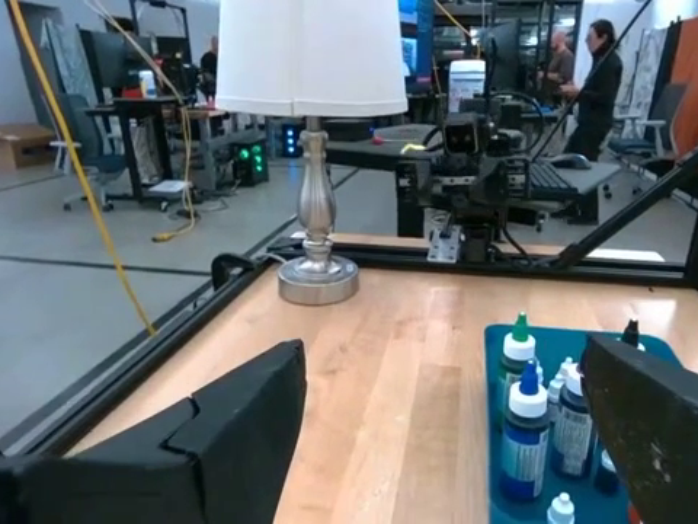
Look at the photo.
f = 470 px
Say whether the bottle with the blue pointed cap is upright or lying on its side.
It is standing upright.
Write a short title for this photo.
Robot workbench in a busy lab
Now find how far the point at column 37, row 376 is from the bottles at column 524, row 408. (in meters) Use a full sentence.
In the real scene, the bottles at column 524, row 408 and the point at column 37, row 376 are separated by 2.11 m, point to point.
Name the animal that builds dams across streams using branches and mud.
The beaver
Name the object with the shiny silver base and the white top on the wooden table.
It is a table lamp with a white shade.
